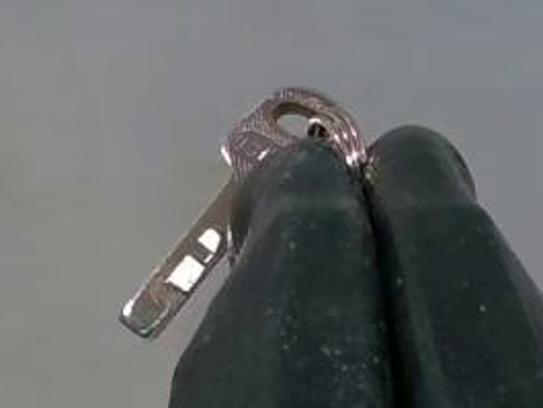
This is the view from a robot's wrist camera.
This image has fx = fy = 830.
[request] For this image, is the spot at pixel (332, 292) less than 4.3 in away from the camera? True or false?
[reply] true
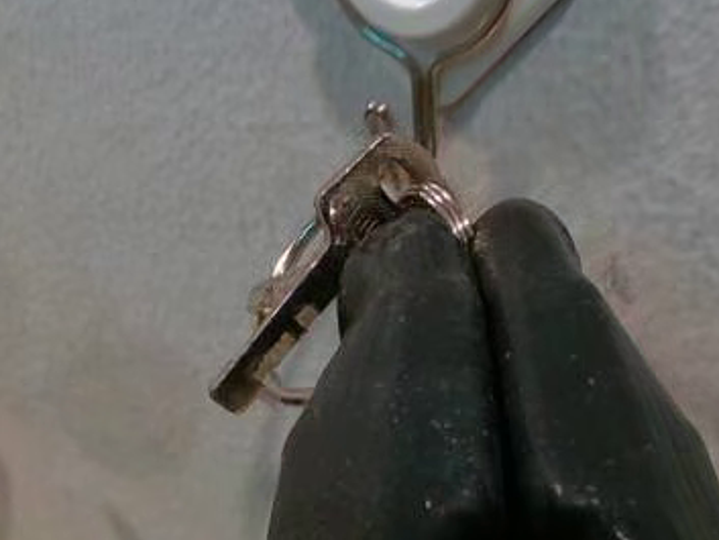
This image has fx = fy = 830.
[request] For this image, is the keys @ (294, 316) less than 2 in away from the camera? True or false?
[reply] false
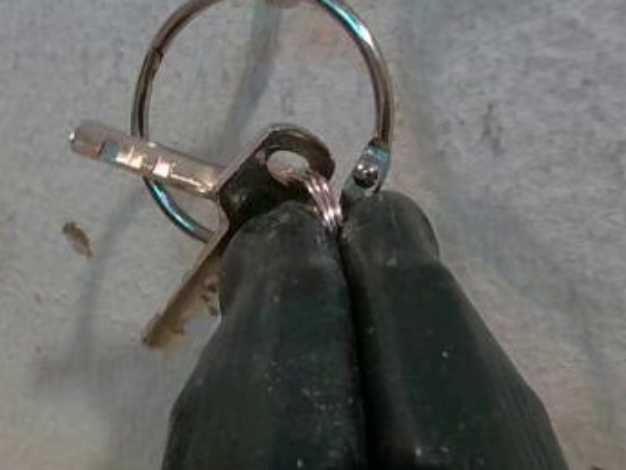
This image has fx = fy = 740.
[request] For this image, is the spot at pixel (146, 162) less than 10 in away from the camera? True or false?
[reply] true
